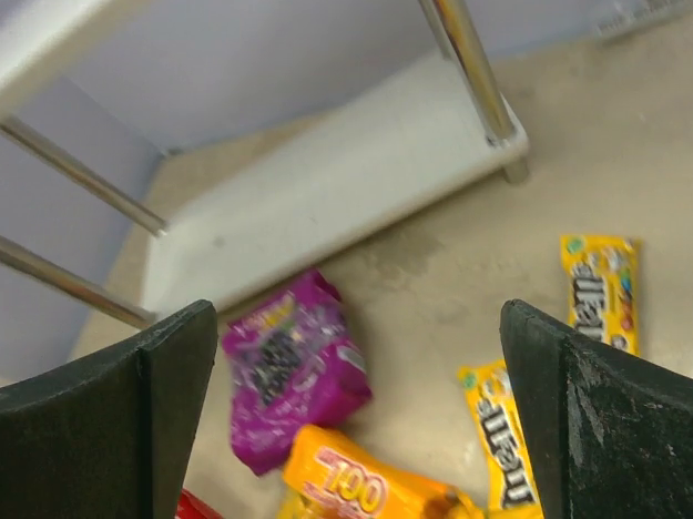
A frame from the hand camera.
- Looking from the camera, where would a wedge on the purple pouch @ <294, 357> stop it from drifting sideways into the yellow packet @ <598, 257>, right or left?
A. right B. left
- A.
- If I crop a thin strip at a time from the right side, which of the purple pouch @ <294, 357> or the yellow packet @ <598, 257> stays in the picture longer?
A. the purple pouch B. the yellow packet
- A.
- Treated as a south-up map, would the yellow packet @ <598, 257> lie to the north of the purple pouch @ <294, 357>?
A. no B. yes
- A.
